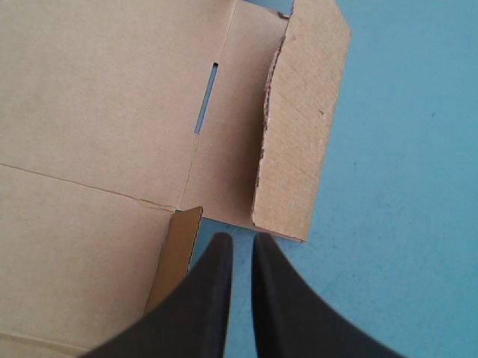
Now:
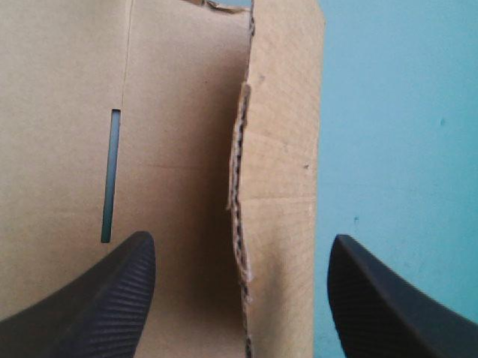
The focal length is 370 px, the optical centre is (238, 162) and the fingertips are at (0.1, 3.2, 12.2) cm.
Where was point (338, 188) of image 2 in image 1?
[345, 141]
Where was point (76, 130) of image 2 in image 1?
[193, 70]
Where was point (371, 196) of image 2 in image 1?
[369, 151]
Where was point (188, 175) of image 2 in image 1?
[248, 107]
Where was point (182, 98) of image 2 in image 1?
[253, 63]
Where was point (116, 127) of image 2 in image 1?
[214, 72]
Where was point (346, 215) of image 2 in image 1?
[348, 159]
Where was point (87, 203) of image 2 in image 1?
[191, 109]
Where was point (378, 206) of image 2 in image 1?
[374, 159]
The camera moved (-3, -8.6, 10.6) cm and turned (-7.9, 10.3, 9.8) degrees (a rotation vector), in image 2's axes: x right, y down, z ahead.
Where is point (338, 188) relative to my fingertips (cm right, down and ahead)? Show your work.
Same point in image 1: (345, 141)
Lens distortion: small
Corrected for the turn = (345, 141) rotated by (7.9, -10.3, -9.8) degrees = (268, 79)
Shift in y = 79 - 188 = -109 px
Pixels from centre = 79 - 162 = -83 px
Depth = (focal length × move down - pixels from centre × move ahead) / shift = (370 × (-8.6) - (-83) × 10.6) / (-109) = (-3182 - (-879.8)) / (-109) = -2302.2 / (-109) = 21.1 cm
Right of the camera = (x - centre x) × depth / focal length = (338 - 238) × 21.1 / 370 = 5.7 cm
Down from the camera = (y - centre y) × depth / focal length = (188 - 162) × 21.1 / 370 = 1.5 cm
From the fingertips = (right, down, depth) - fingertips = (5.7, 1.5, 21.1) - (0.1, 3.2, 12.2) = (5.6, -1.7, 8.9) cm
Between the fingers? no
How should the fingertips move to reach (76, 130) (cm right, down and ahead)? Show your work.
Same point in image 1: (193, 70)
Lens distortion: small
Corrected for the turn = (193, 70) rotated by (7.9, -10.3, -9.8) degrees = (98, 24)
Shift in y = 24 - 130 = -106 px
Pixels from centre = 24 - 162 = -138 px
Depth = (focal length × move down - pixels from centre × move ahead) / shift = (370 × (-8.6) - (-138) × 10.6) / (-106) = (-3182 - (-1462.8)) / (-106) = -1719.2 / (-106) = 16.2 cm
Right of the camera = (x - centre x) × depth / focal length = (76 - 238) × 16.2 / 370 = -7.1 cm
Down from the camera = (y - centre y) × depth / focal length = (130 - 162) × 16.2 / 370 = -1.4 cm
From the fingertips = (right, down, depth) - fingertips = (-7.1, -1.4, 16.2) - (0.1, 3.2, 12.2) = (-7.2, -4.6, 4.0) cm
Between the fingers? no
